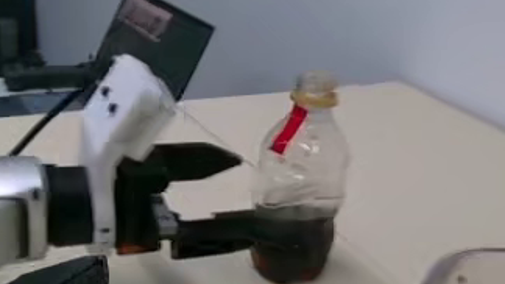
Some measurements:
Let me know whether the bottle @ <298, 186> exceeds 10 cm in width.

No.

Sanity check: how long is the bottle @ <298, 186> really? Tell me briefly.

Around 15.0 cm long.

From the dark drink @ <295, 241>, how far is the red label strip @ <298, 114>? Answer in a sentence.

They're about 8.7 cm apart.

